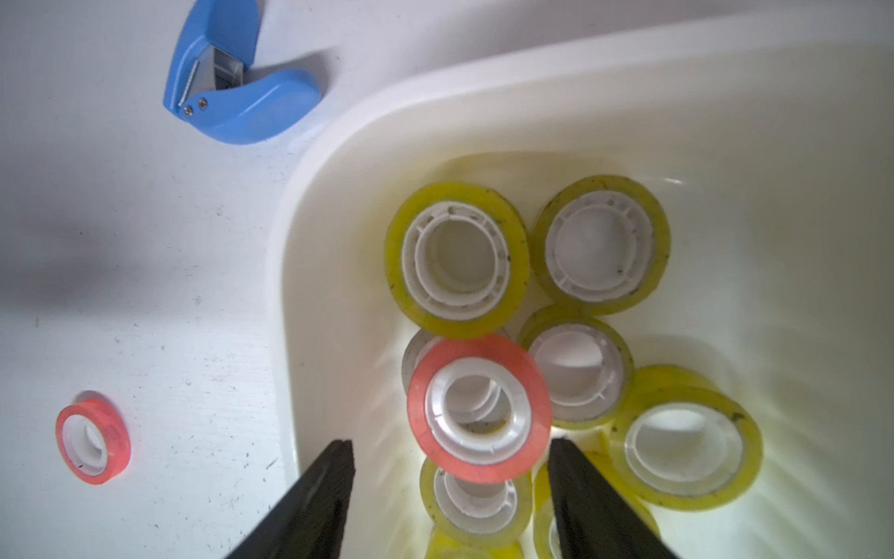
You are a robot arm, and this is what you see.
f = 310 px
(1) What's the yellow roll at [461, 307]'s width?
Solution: 0.047 meters.
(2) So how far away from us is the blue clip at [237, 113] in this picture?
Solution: 0.128 meters.
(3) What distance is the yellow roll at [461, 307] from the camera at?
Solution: 0.108 meters.
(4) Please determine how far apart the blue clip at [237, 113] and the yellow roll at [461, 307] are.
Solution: 0.118 meters.
